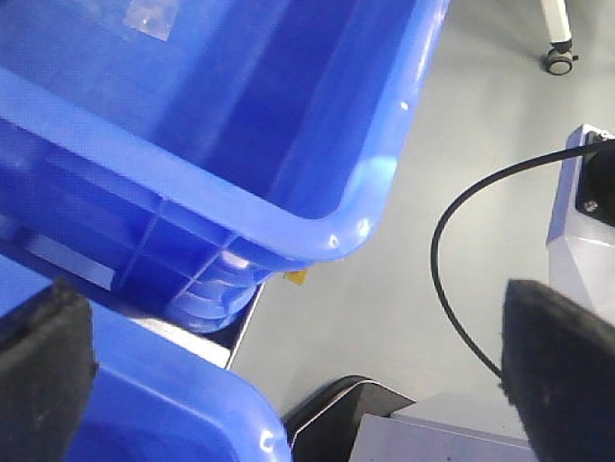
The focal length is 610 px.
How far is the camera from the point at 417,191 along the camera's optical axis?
125.9 cm

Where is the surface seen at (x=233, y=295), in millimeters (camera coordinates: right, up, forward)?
(-35, -31, 293)

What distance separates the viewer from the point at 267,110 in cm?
40.1

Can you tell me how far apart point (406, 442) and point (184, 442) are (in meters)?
0.542

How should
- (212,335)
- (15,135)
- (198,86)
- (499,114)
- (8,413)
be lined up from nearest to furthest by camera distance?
(8,413), (15,135), (212,335), (198,86), (499,114)

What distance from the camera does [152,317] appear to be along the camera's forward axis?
0.340m

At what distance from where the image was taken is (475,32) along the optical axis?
4.814ft

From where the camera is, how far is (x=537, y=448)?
107 mm

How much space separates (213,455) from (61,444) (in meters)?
0.094

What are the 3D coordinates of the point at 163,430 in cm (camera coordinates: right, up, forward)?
(-4.9, -6.7, 21.1)

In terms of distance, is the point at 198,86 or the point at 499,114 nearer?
the point at 198,86

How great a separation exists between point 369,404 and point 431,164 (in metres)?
0.549

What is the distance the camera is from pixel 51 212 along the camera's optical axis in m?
0.253

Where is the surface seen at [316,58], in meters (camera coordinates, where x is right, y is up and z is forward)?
(0.006, 0.123, 0.430)

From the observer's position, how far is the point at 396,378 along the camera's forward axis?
1.109 m

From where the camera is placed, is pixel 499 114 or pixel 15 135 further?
pixel 499 114

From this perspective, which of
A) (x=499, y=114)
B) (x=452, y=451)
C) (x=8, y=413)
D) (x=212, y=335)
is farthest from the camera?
(x=499, y=114)

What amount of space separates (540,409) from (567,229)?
1.198 feet

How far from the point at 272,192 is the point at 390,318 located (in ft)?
2.641

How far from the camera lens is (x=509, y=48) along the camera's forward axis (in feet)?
4.850

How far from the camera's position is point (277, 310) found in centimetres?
108.6

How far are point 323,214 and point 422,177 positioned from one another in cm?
107.4

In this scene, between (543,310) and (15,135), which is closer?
(543,310)
